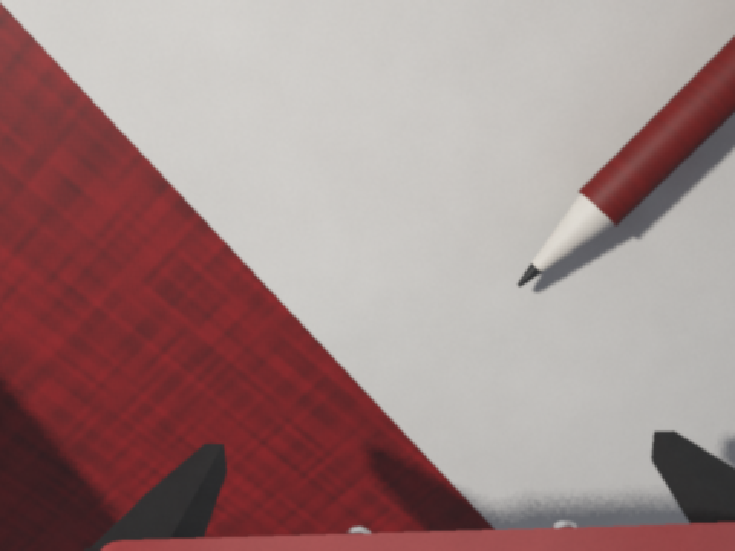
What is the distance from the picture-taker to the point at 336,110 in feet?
0.55

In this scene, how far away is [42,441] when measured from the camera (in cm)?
20.5

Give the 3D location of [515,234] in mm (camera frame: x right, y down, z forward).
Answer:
(42, -12, 177)

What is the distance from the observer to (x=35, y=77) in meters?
0.17

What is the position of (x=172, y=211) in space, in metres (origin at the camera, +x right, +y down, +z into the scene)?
(-0.055, -0.018, 0.178)

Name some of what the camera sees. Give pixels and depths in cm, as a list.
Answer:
- marker (686, 121): 15.2 cm

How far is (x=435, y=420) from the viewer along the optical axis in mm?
199

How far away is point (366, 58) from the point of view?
0.16 metres

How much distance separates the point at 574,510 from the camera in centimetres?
21.0

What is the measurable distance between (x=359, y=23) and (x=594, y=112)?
67 millimetres

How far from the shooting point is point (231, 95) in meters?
0.17

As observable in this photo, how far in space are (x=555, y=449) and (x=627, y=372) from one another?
1.36 inches

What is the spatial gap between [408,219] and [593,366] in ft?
0.25

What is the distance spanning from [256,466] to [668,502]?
0.14 m

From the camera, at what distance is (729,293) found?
7.16 inches
